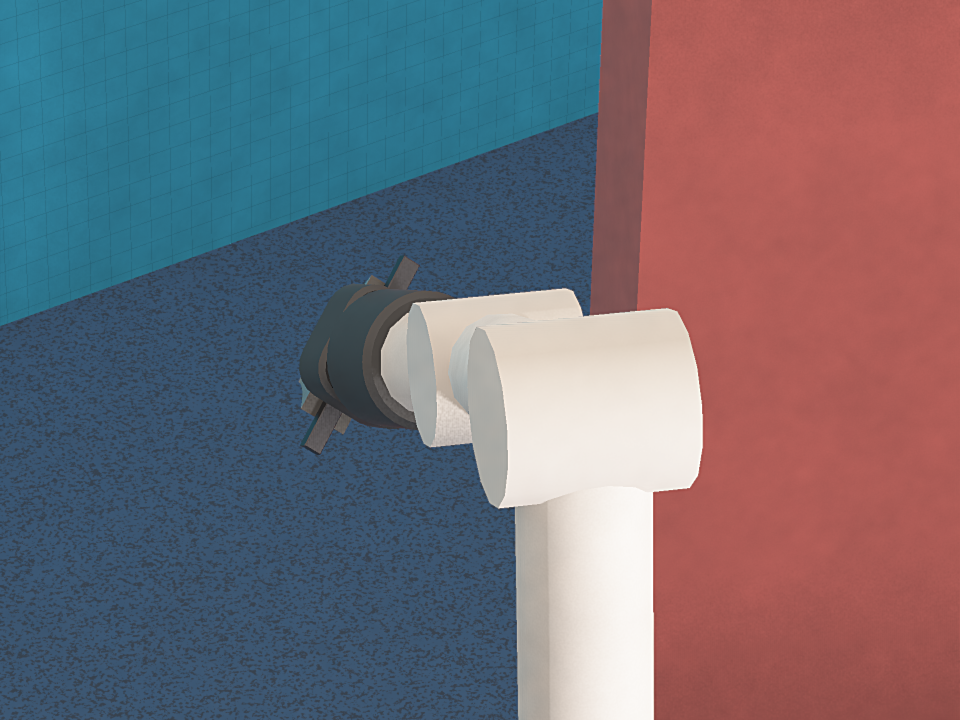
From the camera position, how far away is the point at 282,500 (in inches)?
150.35

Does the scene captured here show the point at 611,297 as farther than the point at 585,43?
No

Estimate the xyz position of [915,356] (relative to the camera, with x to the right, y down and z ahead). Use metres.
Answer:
(0.278, -0.002, 2.600)

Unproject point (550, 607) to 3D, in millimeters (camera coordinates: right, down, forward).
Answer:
(24, 85, 1393)

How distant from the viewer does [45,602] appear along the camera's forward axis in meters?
3.667

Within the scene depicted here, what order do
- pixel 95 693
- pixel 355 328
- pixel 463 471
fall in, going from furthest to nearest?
pixel 463 471, pixel 95 693, pixel 355 328

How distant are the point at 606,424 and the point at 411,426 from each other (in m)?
0.454

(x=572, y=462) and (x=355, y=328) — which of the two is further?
(x=355, y=328)

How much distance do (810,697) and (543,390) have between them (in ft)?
4.603

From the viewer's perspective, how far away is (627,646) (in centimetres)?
140.0

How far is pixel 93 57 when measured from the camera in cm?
400.8

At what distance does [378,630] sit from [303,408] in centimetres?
178.8

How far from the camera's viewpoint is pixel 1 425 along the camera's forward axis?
392.1cm

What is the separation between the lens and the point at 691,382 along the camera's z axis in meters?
1.365

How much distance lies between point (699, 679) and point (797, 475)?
165 millimetres

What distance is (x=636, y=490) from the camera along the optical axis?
1382mm

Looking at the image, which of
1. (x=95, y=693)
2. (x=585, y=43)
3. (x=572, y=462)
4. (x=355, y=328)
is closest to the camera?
(x=572, y=462)

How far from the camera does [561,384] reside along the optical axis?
1357 mm

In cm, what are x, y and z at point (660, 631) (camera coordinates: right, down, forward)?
(11.9, 17.8, 267.5)

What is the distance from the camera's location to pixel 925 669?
2.733 m

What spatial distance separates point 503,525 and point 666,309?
2403 mm

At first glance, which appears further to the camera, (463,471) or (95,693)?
(463,471)

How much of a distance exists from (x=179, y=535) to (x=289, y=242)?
0.558m
